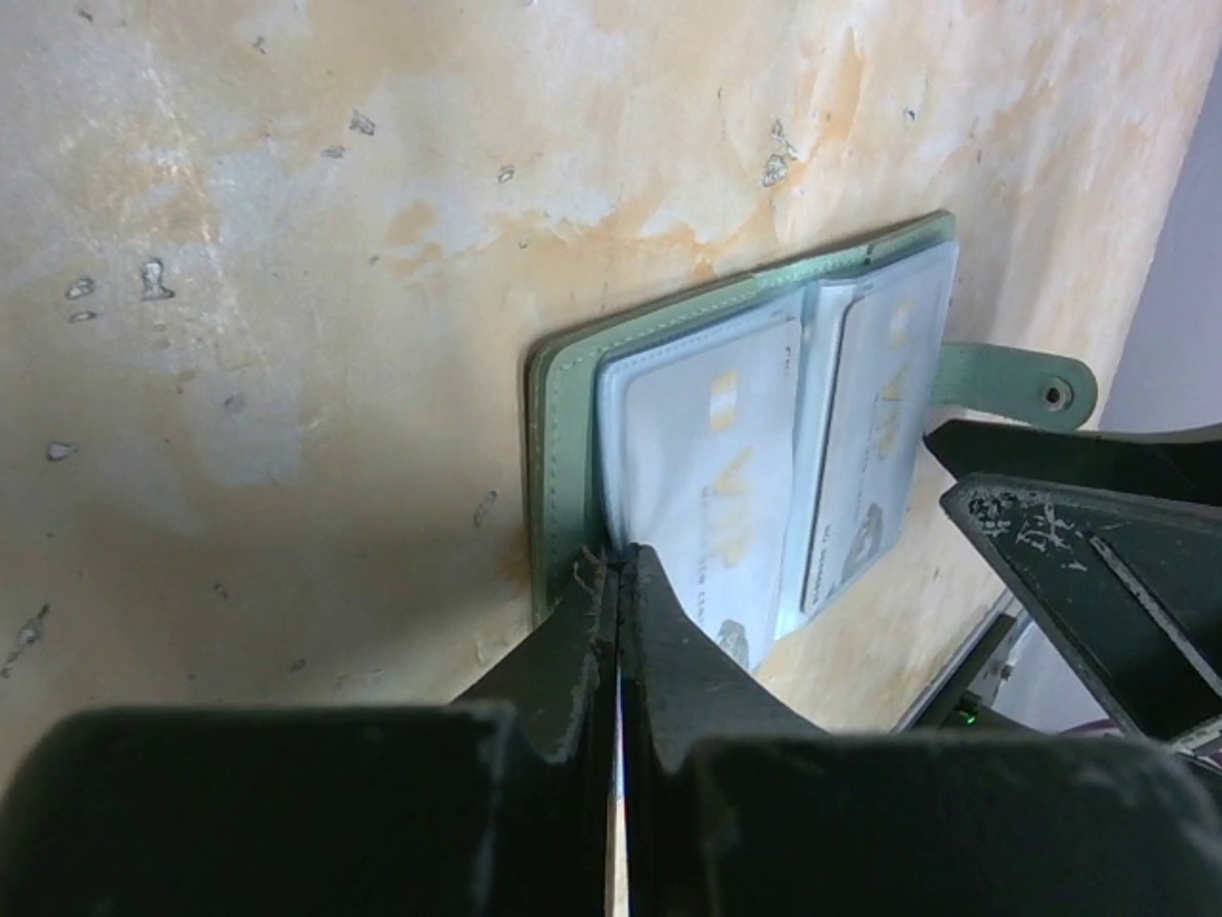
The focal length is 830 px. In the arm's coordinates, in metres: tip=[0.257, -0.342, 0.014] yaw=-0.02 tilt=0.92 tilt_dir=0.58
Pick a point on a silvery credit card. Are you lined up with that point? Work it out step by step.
Silvery credit card: pixel (900, 297)
Spot straight below the gripper: (590, 551)
Offset right in the picture ~ 0.102 m
Offset up in the picture ~ 0.033 m
Picture right, in the arm's axes = (cos(yaw), sin(yaw)) = (cos(-0.02), sin(-0.02)) = (1.000, -0.020)
Picture up, in the arm's axes = (-sin(yaw), cos(yaw)) = (0.020, 1.000)
Move = offset right * picture right + offset up * picture up = 0.102 * (1.000, -0.020) + 0.033 * (0.020, 1.000) = (0.103, 0.031) m
Target = tip + move = (0.257, -0.342) + (0.103, 0.031) = (0.360, -0.311) m
Length of the move = sqrt(0.103**2 + 0.031**2) = 0.108 m
Lined up (within 0.02 m)? 0.108 >= 0.02, so no
